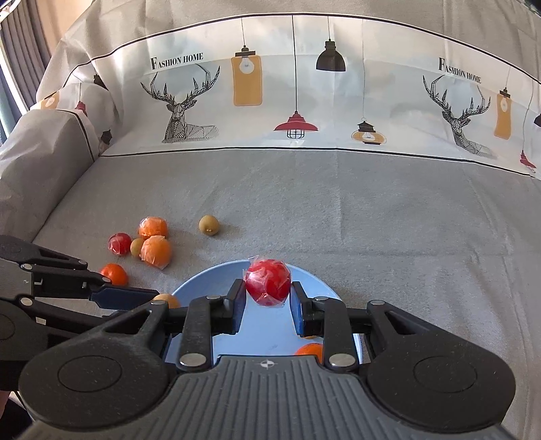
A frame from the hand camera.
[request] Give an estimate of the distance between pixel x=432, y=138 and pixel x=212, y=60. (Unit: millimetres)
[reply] 479 millimeters
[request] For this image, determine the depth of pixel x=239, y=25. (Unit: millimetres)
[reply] 379 millimeters
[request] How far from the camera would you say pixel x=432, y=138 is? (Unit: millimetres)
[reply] 408 millimeters
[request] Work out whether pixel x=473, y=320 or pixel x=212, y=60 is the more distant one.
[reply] Pixel x=212, y=60
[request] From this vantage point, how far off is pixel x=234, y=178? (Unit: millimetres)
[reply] 387 millimeters
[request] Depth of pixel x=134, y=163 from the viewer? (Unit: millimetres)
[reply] 443 millimeters
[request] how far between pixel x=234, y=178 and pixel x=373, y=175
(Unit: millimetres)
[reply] 217 millimeters
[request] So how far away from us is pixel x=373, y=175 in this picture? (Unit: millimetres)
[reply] 363 millimeters
